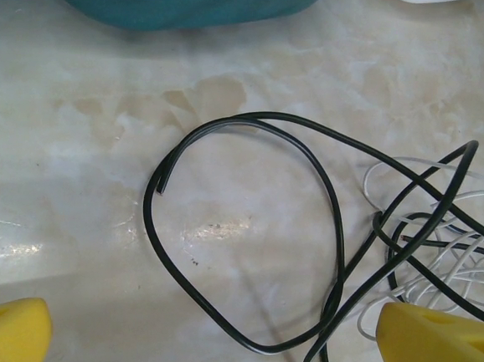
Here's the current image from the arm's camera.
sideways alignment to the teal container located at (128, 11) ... Left 3.0 cm
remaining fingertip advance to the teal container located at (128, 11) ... 6.2 cm
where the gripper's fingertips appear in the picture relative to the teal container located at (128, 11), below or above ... Below
